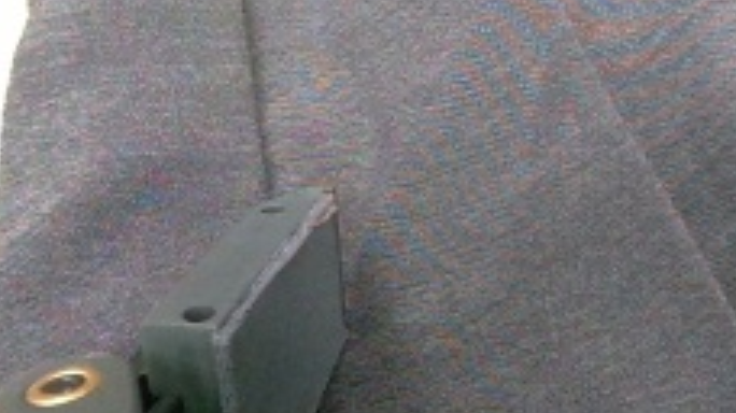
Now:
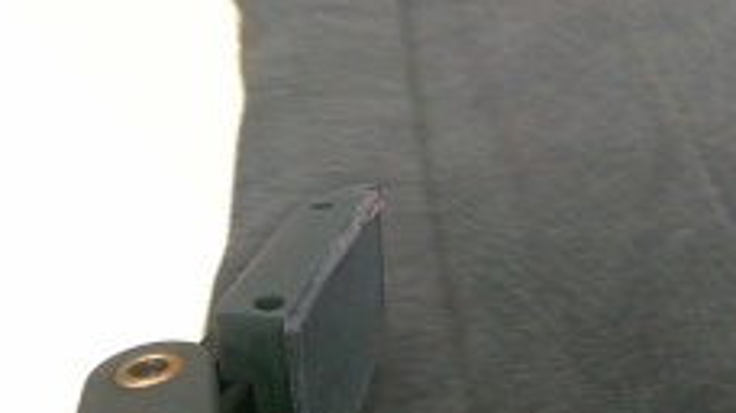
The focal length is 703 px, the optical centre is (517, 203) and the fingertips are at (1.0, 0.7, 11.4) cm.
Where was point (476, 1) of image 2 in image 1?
out of view
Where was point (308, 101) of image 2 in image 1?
[99, 71]
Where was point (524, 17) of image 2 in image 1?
out of view
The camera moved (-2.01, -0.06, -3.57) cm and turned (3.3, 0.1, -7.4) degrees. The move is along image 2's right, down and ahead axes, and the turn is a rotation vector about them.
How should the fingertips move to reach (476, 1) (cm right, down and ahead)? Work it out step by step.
Match in image 1: out of view, so can't triangulate
Estimated depth ~ 17.8 cm
Right of the camera = (x - centre x) * depth / focal length = (476 - 517) * 17.8 / 703 = -1.0 cm
Down from the camera = (y - centre y) * depth / focal length = (1 - 203) * 17.8 / 703 = -5.1 cm
From the fingertips = (right, down, depth) - fingertips = (-1.0, -5.1, 17.8) - (1.0, 0.7, 11.4) = (-2.0, -5.8, 6.4) cm
Would closing now pinch that exact spot? no
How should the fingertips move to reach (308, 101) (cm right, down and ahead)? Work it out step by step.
Match in image 1: (99, 71)
Lens distortion: small
With the camera's turn undone = (99, 71) rotated by (-3.3, -0.1, 7.4) degrees = (120, 60)
Shift in x = 120 - 308 = -188 px
Pixels from centre = 120 - 517 = -397 px
Depth = (focal length * move right - pixels from centre * move ahead) / shift = (703 * (-2.01) - (-397) * (-3.57)) / (-188) = (-1413.03 - 1417.29) / (-188) = -2830.32 / (-188) = 15.1 cm
Right of the camera = (x - centre x) * depth / focal length = (308 - 517) * 15.1 / 703 = -4.5 cm
Down from the camera = (y - centre y) * depth / focal length = (101 - 203) * 15.1 / 703 = -2.2 cm
From the fingertips = (right, down, depth) - fingertips = (-4.5, -2.2, 15.1) - (1.0, 0.7, 11.4) = (-5.5, -2.9, 3.7) cm
Would closing now pinch that exact spot? no
